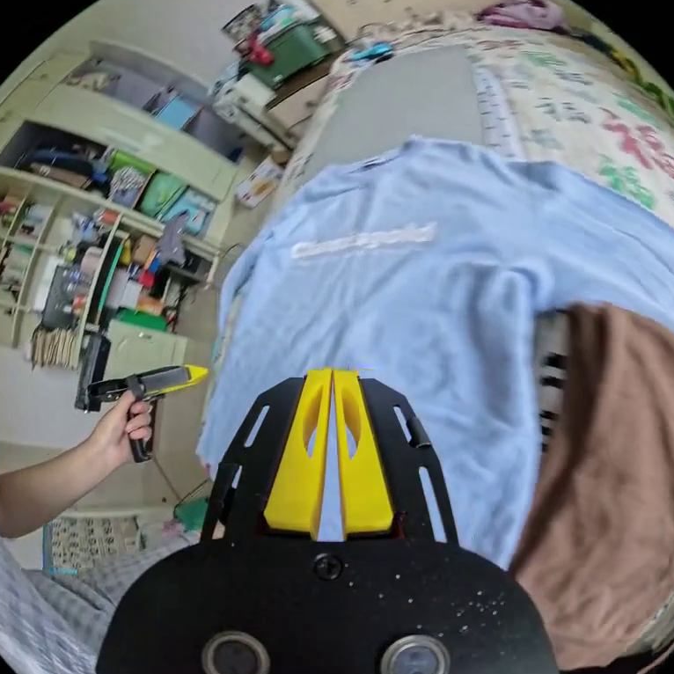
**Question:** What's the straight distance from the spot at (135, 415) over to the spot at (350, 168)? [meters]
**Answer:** The distance of the spot at (135, 415) from the spot at (350, 168) is about 0.524 m.

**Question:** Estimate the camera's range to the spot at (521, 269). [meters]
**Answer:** From the lens, the spot at (521, 269) is about 0.199 m away.

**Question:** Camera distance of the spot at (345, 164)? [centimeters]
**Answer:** The spot at (345, 164) lies at roughly 42.9 cm from the camera.

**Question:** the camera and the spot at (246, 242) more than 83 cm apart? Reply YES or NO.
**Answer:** YES

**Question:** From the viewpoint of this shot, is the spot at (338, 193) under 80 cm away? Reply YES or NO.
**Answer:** YES

